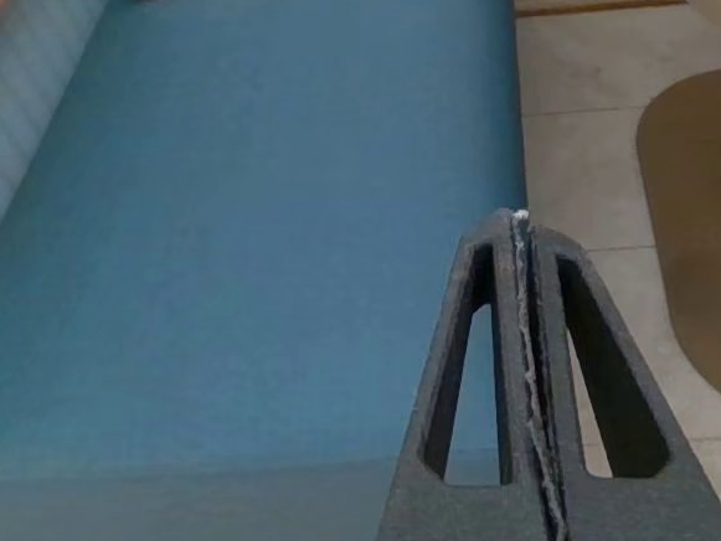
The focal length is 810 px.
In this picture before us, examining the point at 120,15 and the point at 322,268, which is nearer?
the point at 322,268

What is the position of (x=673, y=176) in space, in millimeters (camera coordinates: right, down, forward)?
(512, -154, 1290)

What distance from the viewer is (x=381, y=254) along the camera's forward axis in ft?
2.318

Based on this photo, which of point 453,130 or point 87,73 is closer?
point 453,130

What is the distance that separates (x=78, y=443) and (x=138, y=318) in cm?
11.9

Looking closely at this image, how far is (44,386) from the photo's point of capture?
2.278 feet

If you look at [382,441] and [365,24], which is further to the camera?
[365,24]

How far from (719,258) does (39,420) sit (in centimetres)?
94.6

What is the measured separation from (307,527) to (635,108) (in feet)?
3.399

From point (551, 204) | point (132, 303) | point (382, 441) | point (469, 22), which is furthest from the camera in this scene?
point (551, 204)

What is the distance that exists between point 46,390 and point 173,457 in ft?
0.460

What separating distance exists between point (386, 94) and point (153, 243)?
278mm

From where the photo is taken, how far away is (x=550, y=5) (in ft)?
5.449

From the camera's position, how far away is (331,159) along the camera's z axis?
799mm

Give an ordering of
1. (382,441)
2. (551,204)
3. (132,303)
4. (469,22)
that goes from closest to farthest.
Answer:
(382,441)
(132,303)
(469,22)
(551,204)

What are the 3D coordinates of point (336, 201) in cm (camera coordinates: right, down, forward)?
(-2.1, -6.4, 75.8)

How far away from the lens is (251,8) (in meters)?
1.004

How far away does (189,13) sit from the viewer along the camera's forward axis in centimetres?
102.8

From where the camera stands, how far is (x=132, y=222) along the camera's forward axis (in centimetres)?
80.1

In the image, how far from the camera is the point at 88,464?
0.642 meters

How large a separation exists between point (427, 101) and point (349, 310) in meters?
0.267

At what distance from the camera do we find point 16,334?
740 millimetres

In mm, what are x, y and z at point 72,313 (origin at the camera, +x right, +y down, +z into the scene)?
(-252, 38, 740)
